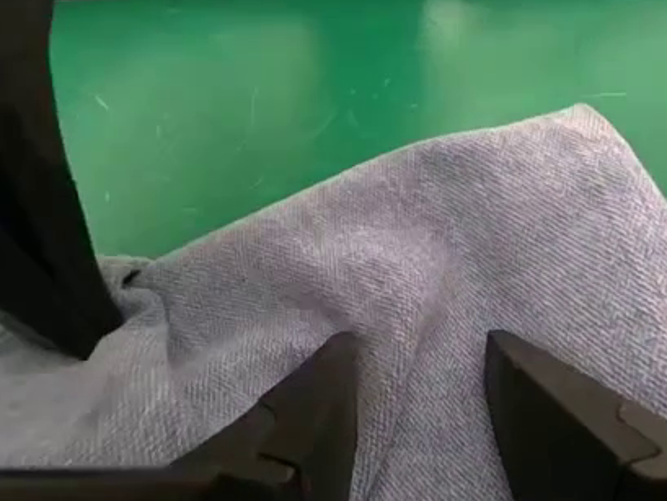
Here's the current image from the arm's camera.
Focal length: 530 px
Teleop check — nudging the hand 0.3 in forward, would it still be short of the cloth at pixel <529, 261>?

yes

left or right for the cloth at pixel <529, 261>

I'm going with right.

